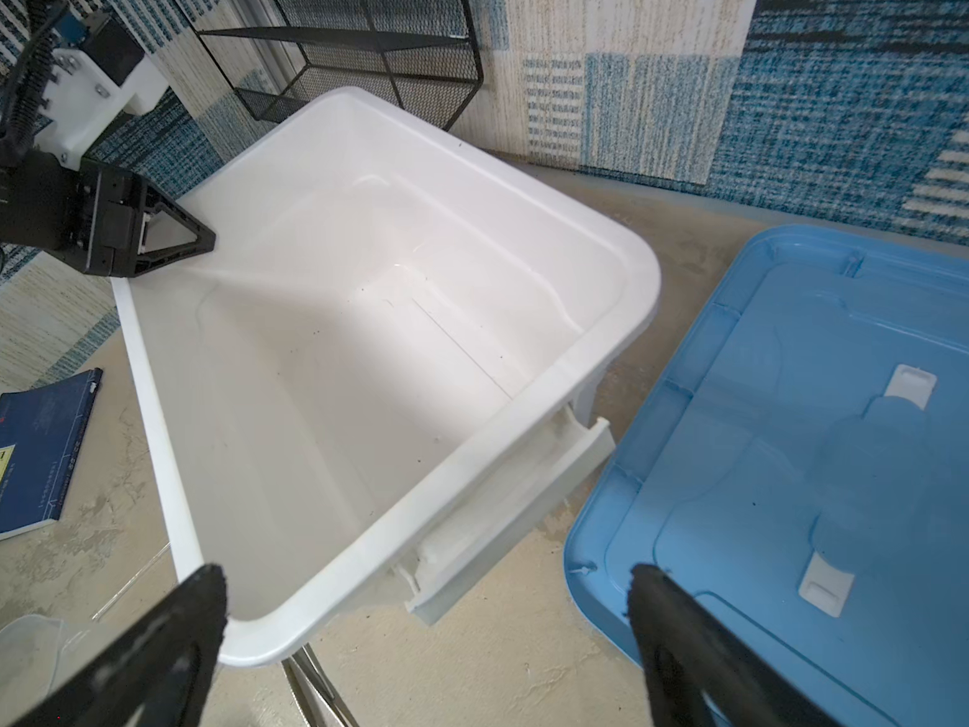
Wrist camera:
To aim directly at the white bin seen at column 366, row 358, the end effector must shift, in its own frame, down.
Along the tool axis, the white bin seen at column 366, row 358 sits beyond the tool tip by 0.29 m.
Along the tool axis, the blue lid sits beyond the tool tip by 0.15 m.
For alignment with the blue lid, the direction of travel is right.
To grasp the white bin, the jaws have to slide left.
